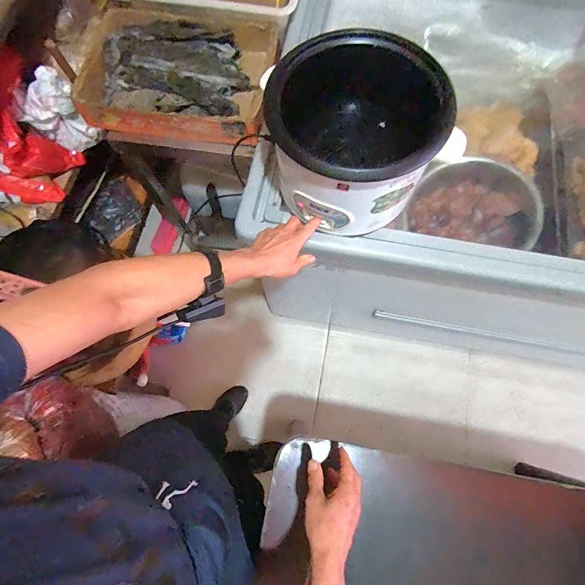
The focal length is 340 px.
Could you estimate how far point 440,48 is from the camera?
1.14 meters

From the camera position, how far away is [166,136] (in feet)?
2.79

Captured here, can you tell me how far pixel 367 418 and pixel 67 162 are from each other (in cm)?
135.5

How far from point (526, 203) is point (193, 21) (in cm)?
97.7

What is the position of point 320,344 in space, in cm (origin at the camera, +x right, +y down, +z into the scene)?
(11.5, 21.4, 142.0)

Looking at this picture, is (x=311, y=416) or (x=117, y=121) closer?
(x=117, y=121)

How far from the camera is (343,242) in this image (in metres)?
0.72

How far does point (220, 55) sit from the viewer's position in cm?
87.4

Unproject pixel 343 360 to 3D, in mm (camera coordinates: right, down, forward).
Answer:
(209, 277, 1402)

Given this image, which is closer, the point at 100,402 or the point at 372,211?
the point at 372,211

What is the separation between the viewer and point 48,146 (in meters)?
1.00

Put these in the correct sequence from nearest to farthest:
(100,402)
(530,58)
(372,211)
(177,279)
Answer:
(177,279), (372,211), (100,402), (530,58)

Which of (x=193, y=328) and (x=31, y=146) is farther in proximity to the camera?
(x=193, y=328)

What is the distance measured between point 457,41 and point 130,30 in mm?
987

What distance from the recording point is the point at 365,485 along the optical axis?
63.2cm

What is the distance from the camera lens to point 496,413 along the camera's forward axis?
4.260 feet

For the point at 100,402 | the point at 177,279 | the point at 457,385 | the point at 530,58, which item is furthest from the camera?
the point at 457,385

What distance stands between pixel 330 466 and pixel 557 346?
1139mm

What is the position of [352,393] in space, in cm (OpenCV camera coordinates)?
(24.2, 40.3, 138.0)

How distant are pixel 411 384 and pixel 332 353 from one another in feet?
1.12

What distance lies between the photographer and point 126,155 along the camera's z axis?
128.6cm

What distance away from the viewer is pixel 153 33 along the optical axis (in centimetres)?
87.4

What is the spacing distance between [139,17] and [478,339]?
1.49 metres
